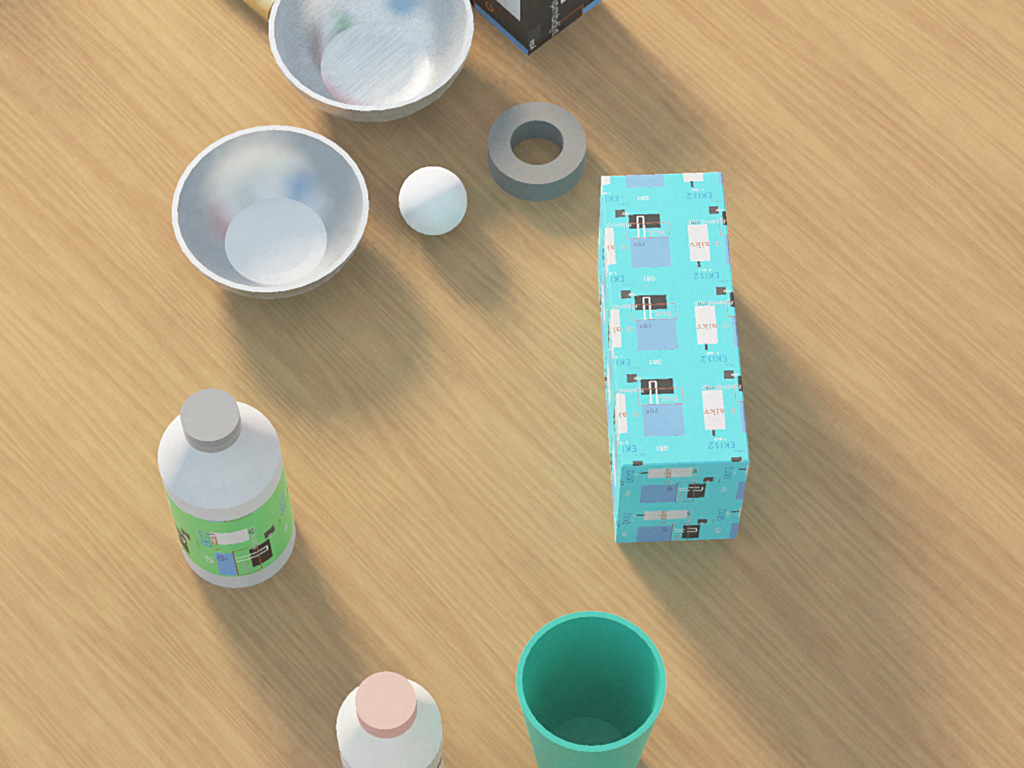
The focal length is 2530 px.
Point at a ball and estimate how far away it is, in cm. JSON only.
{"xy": [433, 201], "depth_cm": 146.4}
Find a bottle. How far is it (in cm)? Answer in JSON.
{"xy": [390, 725], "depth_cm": 123.1}
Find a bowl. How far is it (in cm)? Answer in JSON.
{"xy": [270, 211], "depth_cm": 149.9}
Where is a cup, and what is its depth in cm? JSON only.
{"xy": [590, 691], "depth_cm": 132.3}
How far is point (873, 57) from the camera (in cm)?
155.5
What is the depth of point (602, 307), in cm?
144.5
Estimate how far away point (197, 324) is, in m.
1.468
